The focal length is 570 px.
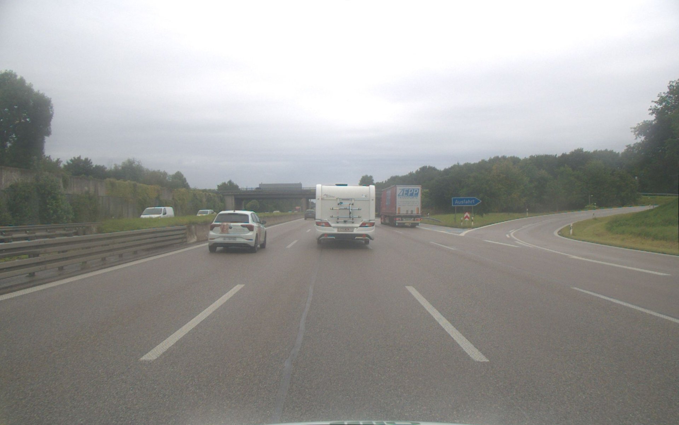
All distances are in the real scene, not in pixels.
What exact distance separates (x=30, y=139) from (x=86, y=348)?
69849 mm

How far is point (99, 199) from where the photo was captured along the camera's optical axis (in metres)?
78.8

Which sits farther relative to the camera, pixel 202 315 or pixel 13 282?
pixel 13 282

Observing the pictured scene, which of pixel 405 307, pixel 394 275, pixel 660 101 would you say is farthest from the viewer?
pixel 660 101

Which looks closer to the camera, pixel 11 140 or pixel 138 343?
pixel 138 343

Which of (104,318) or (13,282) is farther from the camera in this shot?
(13,282)

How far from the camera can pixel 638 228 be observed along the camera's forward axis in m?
38.7

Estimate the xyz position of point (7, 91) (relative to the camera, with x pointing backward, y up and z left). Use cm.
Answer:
(-6388, 1246, 3771)

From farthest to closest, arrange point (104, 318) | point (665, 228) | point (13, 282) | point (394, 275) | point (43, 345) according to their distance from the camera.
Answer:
point (665, 228) → point (394, 275) → point (13, 282) → point (104, 318) → point (43, 345)

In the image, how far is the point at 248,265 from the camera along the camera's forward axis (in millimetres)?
16002

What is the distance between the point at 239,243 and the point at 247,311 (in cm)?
999

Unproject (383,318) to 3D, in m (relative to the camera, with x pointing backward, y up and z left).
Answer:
(-8.34, -1.52, -0.56)

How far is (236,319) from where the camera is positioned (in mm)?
8140

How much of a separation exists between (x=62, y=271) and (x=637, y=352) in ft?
42.0

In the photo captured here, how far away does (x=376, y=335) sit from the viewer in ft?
23.6

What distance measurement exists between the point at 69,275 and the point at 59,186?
62.0 meters

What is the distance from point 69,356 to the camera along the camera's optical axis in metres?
5.96

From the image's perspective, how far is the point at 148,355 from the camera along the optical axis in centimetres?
608

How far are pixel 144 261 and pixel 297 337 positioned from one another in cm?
1123

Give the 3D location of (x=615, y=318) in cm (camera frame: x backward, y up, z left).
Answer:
(-860, -157, -407)

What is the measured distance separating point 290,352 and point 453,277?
26.5 feet

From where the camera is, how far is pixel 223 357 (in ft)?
19.6

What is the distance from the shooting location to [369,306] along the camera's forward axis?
30.7ft
